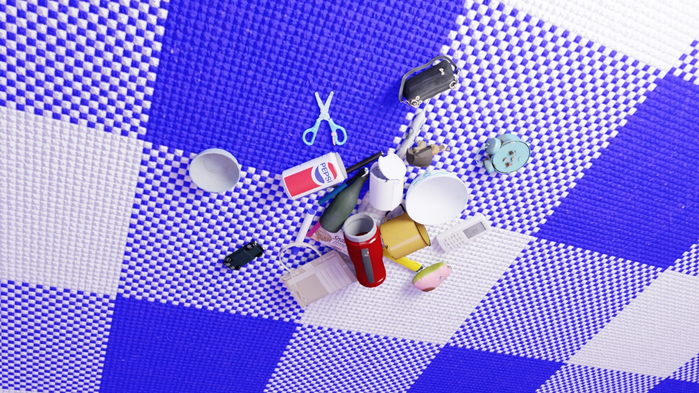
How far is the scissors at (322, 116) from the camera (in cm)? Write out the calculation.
Edges: (333, 91), (333, 144)
Real span parallel to the image plane: about 11.1 cm
Apparent span = 144 - 91 = 53 px
Focal length: about 500 px
Depth = focal length * real span / apparent span = 500 * 11.1 / 53 = 104.7 cm
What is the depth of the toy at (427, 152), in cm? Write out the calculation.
Edges: (415, 166), (443, 144)
Real span parallel to the image plane: about 7.8 cm
Apparent span = sqrt((443 - 415)^2 + (166 - 144)^2) = 36 px
Depth = focal length * real span / apparent span = 500 * 7.8 / 36 = 108.3 cm
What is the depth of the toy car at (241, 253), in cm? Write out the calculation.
Edges: (225, 266), (261, 245)
Real span parallel to the image plane: about 10.2 cm
Apparent span = sqrt((261 - 225)^2 + (266 - 245)^2) = 42 px
Depth = focal length * real span / apparent span = 500 * 10.2 / 42 = 121.4 cm
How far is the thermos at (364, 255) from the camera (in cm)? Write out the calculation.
Edges: (358, 213), (373, 287)
Real span parallel to the image plane: about 18.2 cm
Apparent span = sqrt((373 - 358)^2 + (287 - 213)^2) = 76 px
Depth = focal length * real span / apparent span = 500 * 18.2 / 76 = 119.7 cm
